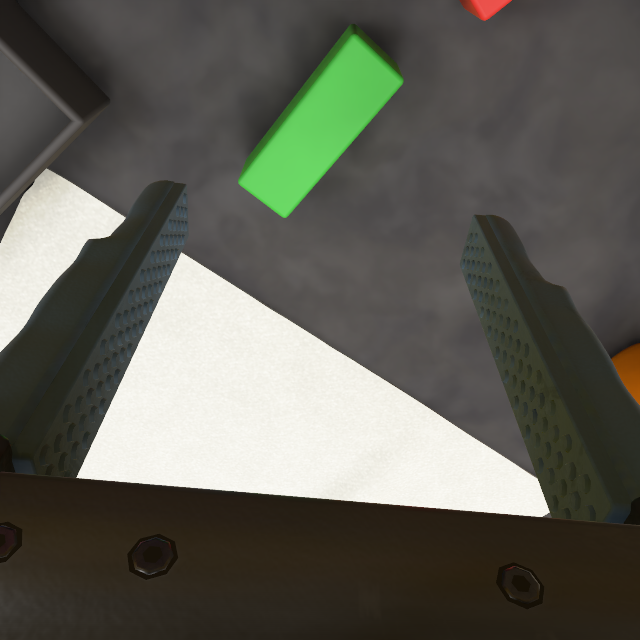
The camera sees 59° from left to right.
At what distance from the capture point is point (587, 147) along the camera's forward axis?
0.25 m

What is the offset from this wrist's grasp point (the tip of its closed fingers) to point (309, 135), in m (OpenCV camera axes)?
(-0.007, -0.045, 0.058)

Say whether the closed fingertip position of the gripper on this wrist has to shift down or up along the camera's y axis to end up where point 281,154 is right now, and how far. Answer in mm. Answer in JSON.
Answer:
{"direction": "up", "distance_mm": 39}

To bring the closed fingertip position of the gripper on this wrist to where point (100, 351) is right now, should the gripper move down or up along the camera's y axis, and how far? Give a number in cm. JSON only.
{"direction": "down", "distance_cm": 3.3}

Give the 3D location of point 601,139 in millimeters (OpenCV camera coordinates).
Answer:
(123, -79, 250)

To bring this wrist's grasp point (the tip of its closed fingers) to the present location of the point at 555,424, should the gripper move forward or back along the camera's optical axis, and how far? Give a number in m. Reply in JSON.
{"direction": "back", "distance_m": 0.065}

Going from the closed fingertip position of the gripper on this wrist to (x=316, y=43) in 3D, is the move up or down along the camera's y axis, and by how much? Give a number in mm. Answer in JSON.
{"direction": "up", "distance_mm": 84}

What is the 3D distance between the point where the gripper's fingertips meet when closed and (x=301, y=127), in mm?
75

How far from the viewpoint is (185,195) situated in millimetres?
156

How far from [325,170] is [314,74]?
38 millimetres

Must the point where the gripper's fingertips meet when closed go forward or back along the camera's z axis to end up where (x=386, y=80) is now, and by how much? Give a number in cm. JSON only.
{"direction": "forward", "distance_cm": 4.6}

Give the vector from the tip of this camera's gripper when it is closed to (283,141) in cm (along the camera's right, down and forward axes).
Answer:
(-1.7, -4.3, 6.0)

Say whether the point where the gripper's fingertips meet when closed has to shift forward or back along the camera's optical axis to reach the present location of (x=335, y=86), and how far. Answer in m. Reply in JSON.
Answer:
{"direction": "forward", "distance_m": 0.048}

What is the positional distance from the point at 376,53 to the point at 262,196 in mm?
71

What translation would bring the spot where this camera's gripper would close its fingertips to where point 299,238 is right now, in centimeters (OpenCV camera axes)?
(-1.3, -1.3, 11.5)

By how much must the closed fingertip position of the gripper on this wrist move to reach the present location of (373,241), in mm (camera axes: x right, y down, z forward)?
(24, -11, 115)

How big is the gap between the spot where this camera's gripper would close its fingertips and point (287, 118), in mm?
77

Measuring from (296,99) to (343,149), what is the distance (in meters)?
0.03

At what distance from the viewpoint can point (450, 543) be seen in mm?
61

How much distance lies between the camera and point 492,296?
0.14 metres
